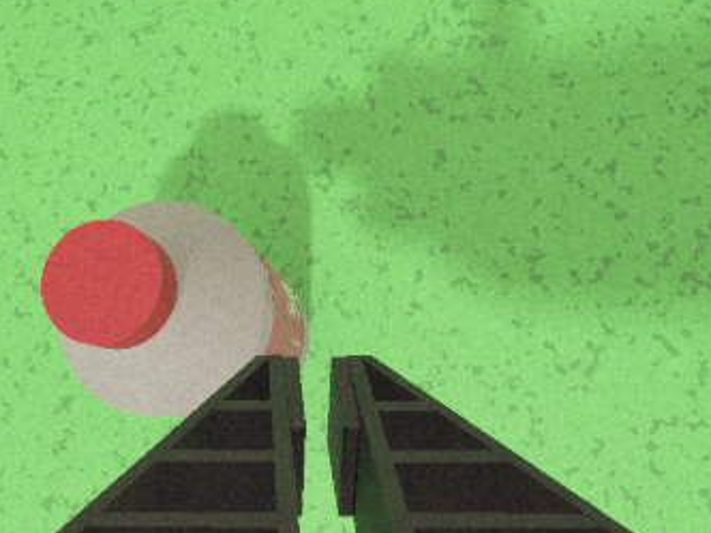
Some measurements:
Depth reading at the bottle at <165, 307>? 18.9 cm
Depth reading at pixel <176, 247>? 20.7 cm
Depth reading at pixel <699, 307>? 31.8 cm
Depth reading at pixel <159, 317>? 18.8 cm
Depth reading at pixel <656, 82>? 33.4 cm
